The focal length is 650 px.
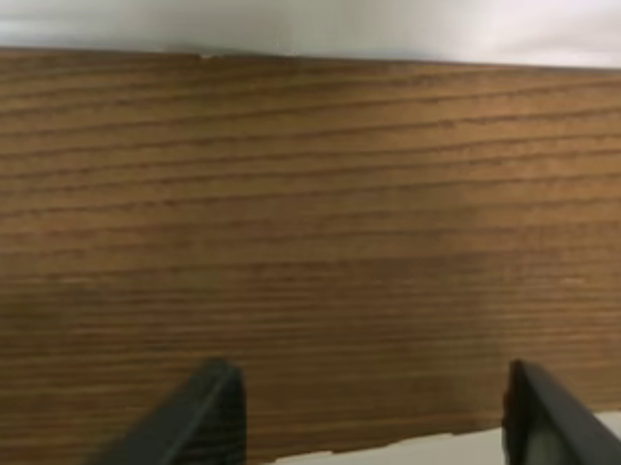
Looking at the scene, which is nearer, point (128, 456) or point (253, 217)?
point (128, 456)

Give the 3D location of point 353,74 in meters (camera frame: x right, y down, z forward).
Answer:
(0.017, -0.060, 0.243)

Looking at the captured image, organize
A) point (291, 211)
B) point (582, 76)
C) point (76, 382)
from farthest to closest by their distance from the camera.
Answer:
point (582, 76), point (291, 211), point (76, 382)

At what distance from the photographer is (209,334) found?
0.21 meters

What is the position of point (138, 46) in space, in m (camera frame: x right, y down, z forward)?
(-0.063, -0.069, 0.243)

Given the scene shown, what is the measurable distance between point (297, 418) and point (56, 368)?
0.07 metres

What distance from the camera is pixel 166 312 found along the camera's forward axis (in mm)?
209

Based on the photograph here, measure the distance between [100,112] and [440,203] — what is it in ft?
0.41

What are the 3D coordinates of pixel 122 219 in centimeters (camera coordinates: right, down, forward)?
(-6.1, -0.5, 22.0)

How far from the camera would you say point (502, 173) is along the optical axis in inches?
9.04

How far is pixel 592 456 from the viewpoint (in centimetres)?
7.2

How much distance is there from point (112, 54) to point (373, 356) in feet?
0.47

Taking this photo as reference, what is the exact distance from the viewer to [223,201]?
22.2cm

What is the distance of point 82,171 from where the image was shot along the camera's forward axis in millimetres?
226

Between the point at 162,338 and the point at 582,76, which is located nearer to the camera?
the point at 162,338

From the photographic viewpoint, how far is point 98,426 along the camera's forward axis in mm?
197

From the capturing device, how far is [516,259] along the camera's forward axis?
21.8 cm

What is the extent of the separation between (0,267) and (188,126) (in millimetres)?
75

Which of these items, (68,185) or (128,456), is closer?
(128,456)

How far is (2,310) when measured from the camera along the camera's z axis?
0.21 m

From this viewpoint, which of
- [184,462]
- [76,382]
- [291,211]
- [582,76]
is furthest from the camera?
[582,76]

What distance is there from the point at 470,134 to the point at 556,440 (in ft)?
0.56

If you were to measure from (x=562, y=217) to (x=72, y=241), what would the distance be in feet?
0.54
